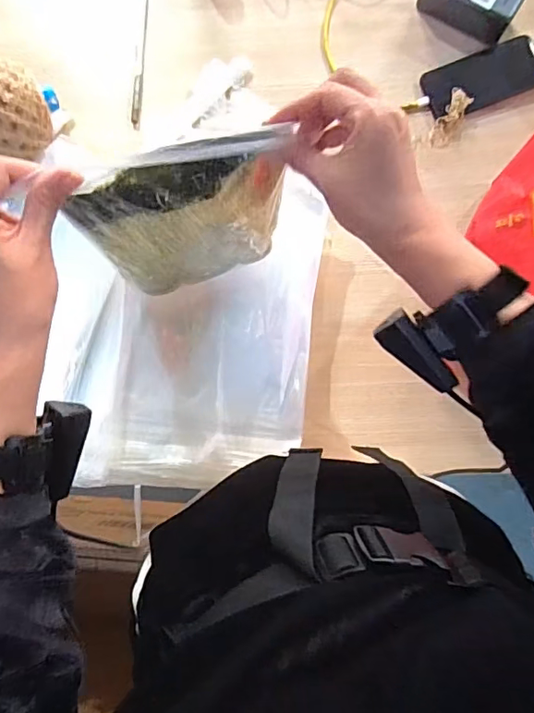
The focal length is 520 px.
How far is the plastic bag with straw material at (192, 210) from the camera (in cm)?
46.4
